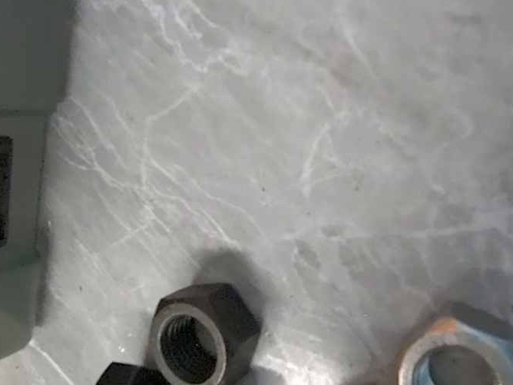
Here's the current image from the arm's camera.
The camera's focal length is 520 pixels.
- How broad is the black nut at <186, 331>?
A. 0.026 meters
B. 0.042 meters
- A
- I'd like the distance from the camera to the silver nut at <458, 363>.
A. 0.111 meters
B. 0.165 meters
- A
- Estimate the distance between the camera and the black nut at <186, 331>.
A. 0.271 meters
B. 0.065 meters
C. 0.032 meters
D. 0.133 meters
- D
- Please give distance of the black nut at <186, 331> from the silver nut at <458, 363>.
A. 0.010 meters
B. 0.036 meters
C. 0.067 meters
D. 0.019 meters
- C
